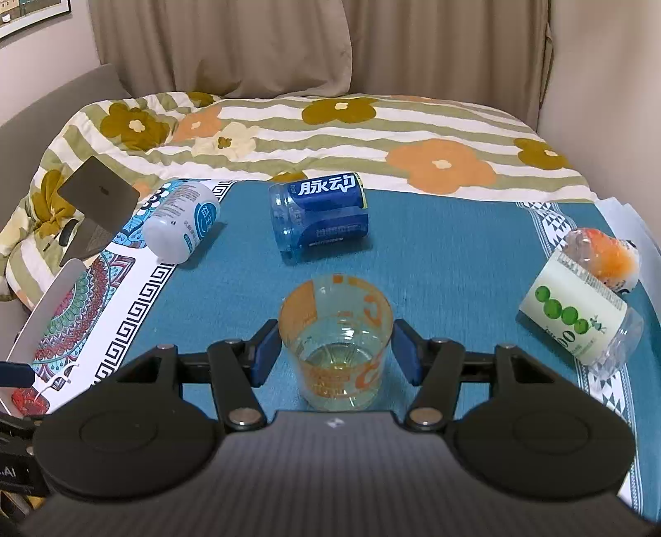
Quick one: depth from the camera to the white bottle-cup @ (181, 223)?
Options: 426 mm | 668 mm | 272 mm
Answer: 272 mm
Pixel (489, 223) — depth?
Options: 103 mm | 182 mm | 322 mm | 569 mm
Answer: 322 mm
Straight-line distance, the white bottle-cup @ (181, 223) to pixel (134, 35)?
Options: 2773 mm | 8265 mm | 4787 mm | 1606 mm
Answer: 1606 mm
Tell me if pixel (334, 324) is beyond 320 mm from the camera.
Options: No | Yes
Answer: No
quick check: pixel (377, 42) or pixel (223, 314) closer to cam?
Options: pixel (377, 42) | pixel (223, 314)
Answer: pixel (223, 314)
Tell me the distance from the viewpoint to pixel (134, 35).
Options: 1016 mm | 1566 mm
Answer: 1016 mm
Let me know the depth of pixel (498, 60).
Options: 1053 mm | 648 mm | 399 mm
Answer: 1053 mm
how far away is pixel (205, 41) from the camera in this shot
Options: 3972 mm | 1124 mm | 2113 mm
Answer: 1124 mm
